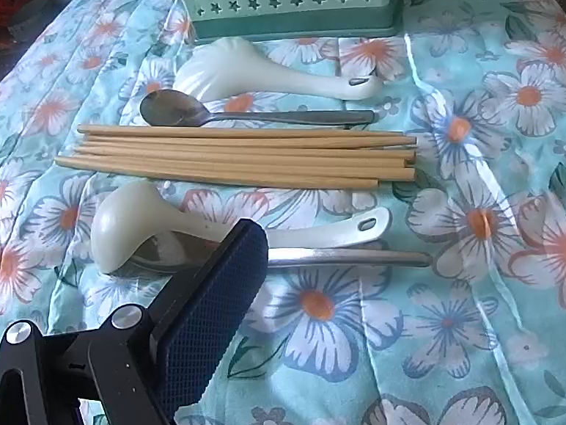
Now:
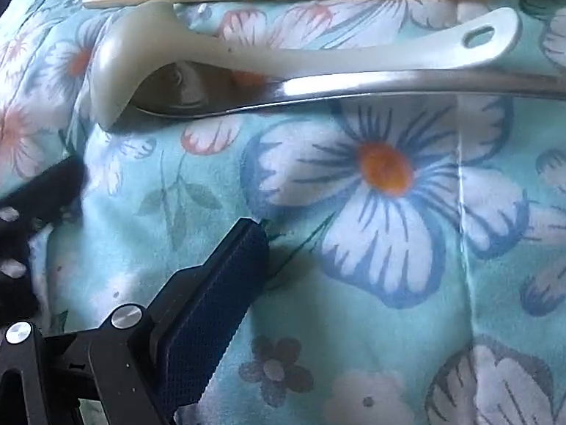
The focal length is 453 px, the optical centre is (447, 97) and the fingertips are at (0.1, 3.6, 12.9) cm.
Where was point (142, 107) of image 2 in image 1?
[138, 262]
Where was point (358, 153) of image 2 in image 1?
[300, 297]
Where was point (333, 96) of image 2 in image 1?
[282, 265]
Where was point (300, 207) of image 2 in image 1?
[269, 332]
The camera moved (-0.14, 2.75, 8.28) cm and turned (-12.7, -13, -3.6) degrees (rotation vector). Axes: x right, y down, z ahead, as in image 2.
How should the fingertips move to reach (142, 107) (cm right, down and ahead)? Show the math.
Same point in image 1: (138, 262)
Lens distortion: too large to triangulate
Depth by eye ≈ 13.5 cm
Right of the camera ≈ -10.9 cm
Down from the camera ≈ 0.4 cm
From the fingertips = (right, down, depth) − fingertips = (-10.9, 0.4, 13.5) − (0.1, 3.6, 12.9) = (-11.0, -3.2, 0.6) cm
Between the fingers? no
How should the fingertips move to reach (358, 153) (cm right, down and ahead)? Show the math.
Same point in image 1: (300, 297)
Lens distortion: too large to triangulate
Depth by eye ≈ 12.2 cm
Right of the camera = (x − centre x) × depth ÷ focal length = (358 − 447) × 12.2 ÷ 453 = -2.4 cm
Down from the camera = (y − centre y) × depth ÷ focal length = (153 − 97) × 12.2 ÷ 453 = 1.5 cm
From the fingertips = (right, down, depth) − fingertips = (-2.4, 1.5, 12.2) − (0.1, 3.6, 12.9) = (-2.5, -2.1, -0.7) cm
Between the fingers? no
